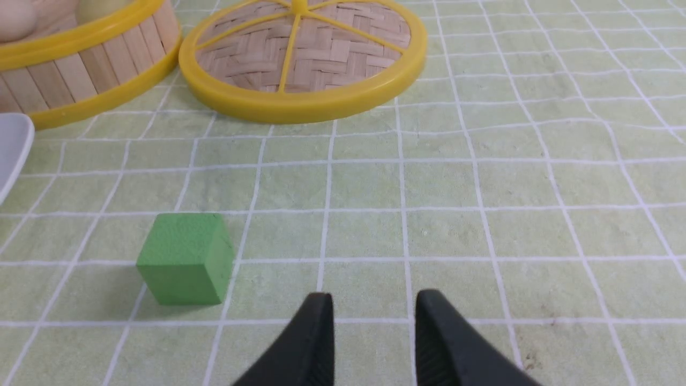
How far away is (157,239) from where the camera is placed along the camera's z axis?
0.248 meters

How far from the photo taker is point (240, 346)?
241 millimetres

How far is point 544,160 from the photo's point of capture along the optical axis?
33.0 cm

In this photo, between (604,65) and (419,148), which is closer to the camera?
(419,148)

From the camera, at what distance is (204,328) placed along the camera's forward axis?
24.9 centimetres

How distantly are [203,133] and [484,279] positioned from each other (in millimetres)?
234

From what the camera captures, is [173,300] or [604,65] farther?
[604,65]

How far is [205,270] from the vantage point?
238 mm

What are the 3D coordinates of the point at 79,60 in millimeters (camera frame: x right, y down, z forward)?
(-207, -107, 369)

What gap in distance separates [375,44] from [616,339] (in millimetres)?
289

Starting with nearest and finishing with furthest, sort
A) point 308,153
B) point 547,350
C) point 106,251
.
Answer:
point 547,350 → point 106,251 → point 308,153

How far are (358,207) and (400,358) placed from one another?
0.105m

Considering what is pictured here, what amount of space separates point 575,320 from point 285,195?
0.183m

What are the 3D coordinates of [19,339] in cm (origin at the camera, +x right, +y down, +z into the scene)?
(-17.1, 7.0, 25.0)

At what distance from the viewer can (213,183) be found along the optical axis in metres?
0.329

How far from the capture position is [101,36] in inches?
14.68

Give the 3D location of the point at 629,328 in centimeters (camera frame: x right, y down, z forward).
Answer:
(13.5, 6.2, 23.9)

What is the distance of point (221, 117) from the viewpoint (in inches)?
15.24

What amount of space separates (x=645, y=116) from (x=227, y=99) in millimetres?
314

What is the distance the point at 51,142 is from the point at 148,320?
20.1cm

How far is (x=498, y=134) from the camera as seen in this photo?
0.353 m

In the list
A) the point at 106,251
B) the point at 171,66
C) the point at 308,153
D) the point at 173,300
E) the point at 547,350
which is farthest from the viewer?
the point at 171,66
